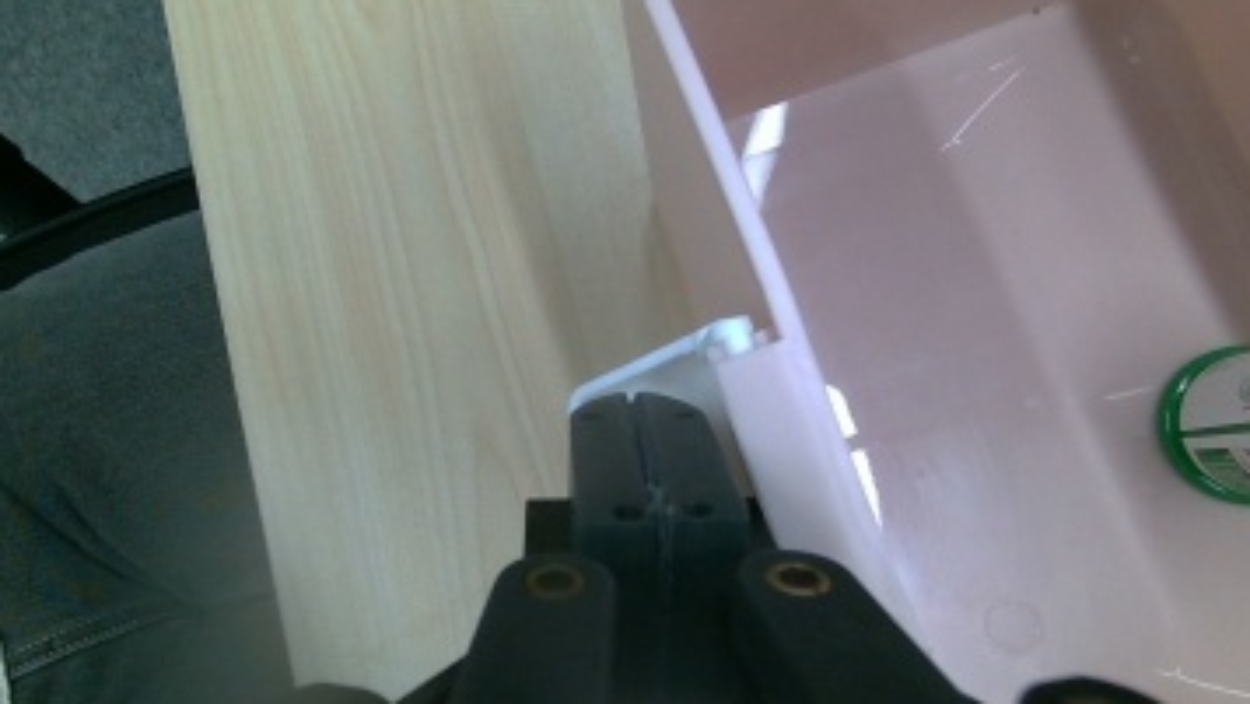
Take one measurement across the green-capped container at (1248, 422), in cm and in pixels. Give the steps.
Real size ≈ 3.6 cm
Opposite edges: (1232, 348), (1232, 502)
Apparent size = 502 - 348 = 154 px
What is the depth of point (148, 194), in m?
0.41
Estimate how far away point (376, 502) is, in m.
0.22
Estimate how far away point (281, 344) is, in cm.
23.2
